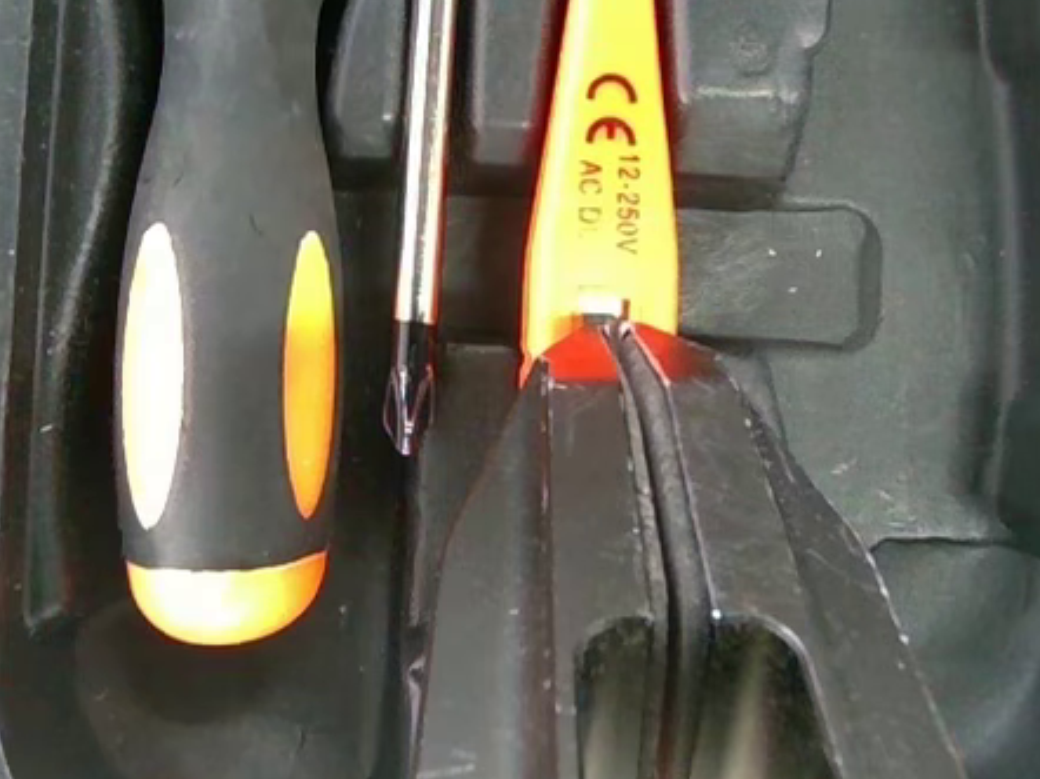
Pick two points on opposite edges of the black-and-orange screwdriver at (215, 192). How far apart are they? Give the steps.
Physical size ≈ 2.0 cm
Edge pixels: (138, 191), (331, 195)
Size in pixels = √((331 - 138)² + (195 - 191)²) = 193 px
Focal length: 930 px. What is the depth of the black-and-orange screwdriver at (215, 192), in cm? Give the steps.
Depth = focal length · physical size / size in pixels = 930 · 2.0 / 193 = 9.6 cm
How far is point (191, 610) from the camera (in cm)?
9.1
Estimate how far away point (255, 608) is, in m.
0.09
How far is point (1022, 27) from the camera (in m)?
0.12
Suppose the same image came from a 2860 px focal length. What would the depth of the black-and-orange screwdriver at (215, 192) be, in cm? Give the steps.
Depth = focal length · physical size / size in pixels = 2860 · 2.0 / 193 = 29.6 cm
